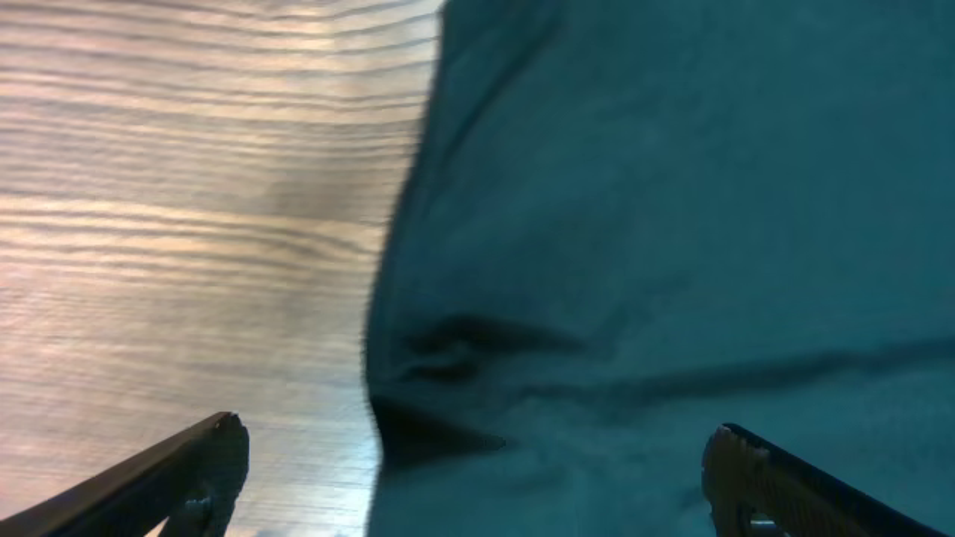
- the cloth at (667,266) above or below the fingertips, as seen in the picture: Above.
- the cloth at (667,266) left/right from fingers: 0.09 m to the right.
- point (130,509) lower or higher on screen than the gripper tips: Lower.
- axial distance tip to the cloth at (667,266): 0.13 m.
